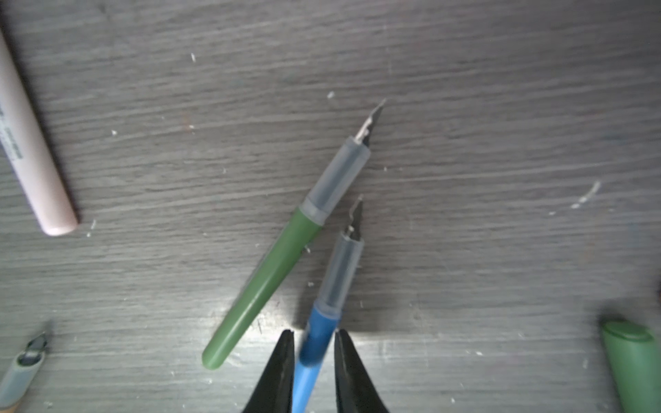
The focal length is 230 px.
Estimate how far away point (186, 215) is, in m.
0.098
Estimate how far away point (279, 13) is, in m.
0.082
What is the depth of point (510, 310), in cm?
9.5
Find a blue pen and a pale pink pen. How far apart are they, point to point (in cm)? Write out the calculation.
Blue pen: at (329, 303), depth ≈ 9.5 cm
Pale pink pen: at (46, 194), depth ≈ 9.5 cm
Offset across the image ≈ 12.3 cm
Depth offset = 9.5 - 9.5 = 0.0 cm
Total distance = sqrt(offset across the image^2 + depth offset^2) = sqrt(12.3^2 + 0.0^2) = 12.3 cm
